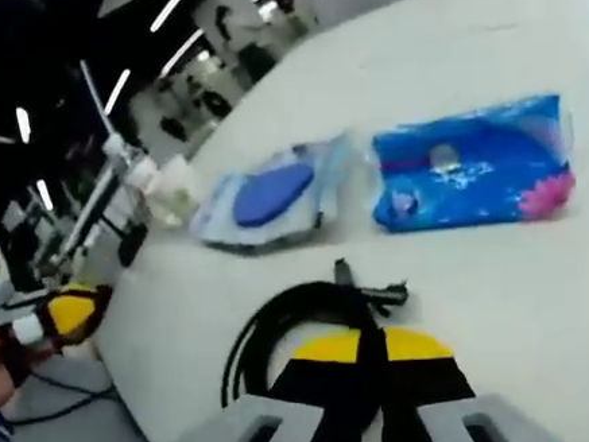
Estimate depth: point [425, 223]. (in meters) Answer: 0.157
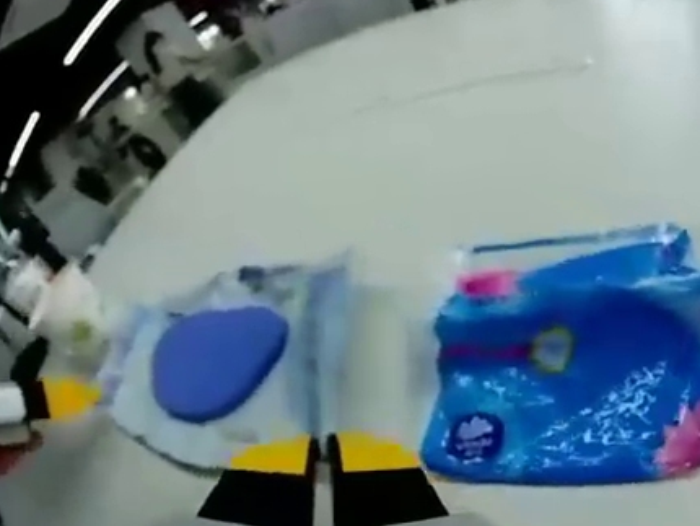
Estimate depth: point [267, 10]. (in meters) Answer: 2.643
